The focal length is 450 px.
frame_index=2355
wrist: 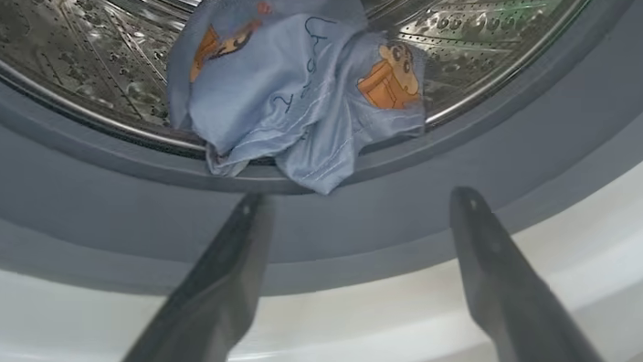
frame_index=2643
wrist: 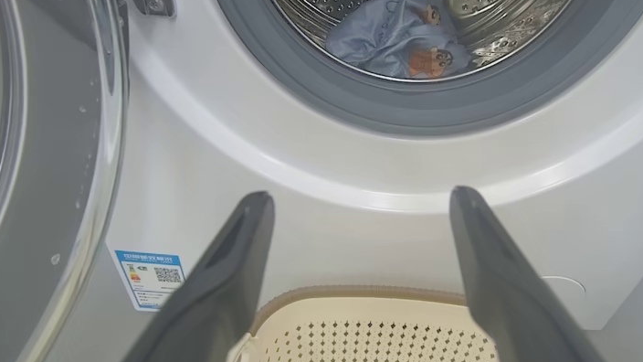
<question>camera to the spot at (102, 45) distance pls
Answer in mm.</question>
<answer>About 171 millimetres</answer>
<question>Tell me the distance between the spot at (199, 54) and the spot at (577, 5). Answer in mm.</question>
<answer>About 301 millimetres</answer>
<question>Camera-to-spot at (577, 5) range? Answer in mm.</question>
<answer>About 322 millimetres</answer>
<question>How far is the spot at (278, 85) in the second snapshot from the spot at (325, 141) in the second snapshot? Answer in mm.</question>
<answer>About 66 millimetres</answer>
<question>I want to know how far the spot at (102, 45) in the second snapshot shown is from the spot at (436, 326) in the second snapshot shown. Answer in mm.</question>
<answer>About 407 millimetres</answer>
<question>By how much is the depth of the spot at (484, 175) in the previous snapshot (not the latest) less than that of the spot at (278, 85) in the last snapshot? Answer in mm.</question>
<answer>158 millimetres</answer>
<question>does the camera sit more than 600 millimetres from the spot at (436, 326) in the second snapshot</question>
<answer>No</answer>
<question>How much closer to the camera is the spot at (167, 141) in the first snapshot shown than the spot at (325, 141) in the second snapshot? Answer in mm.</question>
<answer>146 millimetres</answer>
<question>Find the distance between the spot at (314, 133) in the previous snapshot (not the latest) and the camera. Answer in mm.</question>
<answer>About 233 millimetres</answer>
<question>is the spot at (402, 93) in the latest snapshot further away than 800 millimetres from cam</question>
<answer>No</answer>
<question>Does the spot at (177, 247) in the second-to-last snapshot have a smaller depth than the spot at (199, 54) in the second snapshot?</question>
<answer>Yes</answer>
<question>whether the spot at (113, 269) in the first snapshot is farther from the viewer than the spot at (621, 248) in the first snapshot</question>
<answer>No</answer>
